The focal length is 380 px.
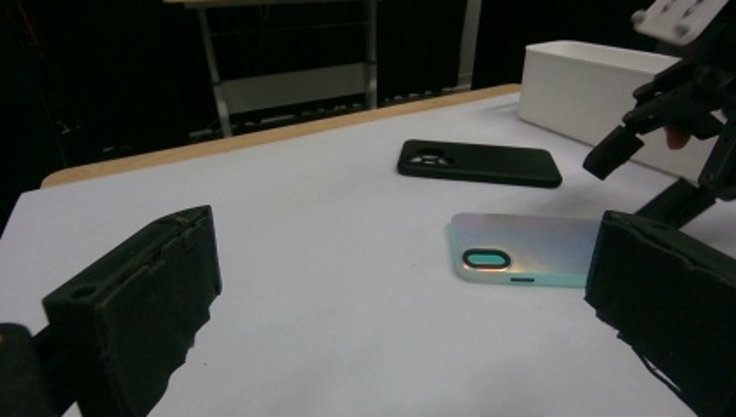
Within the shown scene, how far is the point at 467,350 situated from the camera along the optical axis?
0.706ft

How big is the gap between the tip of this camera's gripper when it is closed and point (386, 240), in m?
0.191

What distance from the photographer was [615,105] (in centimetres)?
41.0

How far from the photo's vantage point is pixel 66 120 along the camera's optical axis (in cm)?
161.2

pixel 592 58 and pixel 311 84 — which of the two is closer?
pixel 592 58

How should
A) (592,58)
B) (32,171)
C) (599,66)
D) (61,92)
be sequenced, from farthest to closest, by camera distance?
(61,92) > (32,171) > (592,58) > (599,66)

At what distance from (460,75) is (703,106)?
2671mm

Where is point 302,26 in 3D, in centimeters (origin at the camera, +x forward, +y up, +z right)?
(181.4, 88.0, -31.5)

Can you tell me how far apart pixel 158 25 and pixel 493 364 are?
1650mm

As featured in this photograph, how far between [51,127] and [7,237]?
1.128m

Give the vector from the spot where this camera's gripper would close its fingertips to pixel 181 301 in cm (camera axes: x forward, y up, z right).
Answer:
(-3.7, -1.6, -4.7)

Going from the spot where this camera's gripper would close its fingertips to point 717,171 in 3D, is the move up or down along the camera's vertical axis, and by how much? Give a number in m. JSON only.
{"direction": "up", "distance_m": 0.023}

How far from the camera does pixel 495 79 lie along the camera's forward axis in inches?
58.69

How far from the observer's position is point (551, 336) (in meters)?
0.222

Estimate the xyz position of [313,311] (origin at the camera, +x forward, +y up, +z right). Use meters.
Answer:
(0.240, -0.065, -0.035)

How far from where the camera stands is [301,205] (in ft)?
1.133

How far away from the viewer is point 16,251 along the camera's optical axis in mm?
294

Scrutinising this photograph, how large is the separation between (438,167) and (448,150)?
0.046 metres

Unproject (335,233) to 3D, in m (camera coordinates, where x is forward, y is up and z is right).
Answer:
(0.309, -0.020, -0.026)

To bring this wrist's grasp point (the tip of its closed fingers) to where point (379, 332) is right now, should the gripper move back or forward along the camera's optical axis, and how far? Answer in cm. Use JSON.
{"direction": "forward", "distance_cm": 11.4}

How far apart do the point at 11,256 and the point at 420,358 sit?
31.8 centimetres

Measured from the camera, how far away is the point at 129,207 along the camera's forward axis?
34.6cm

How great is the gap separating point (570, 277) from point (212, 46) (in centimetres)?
162.3

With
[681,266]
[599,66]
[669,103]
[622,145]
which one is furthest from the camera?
[599,66]

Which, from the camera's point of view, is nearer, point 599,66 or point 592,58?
point 599,66

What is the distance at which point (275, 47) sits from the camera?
1.779m

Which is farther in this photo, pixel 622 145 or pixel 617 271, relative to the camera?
pixel 622 145
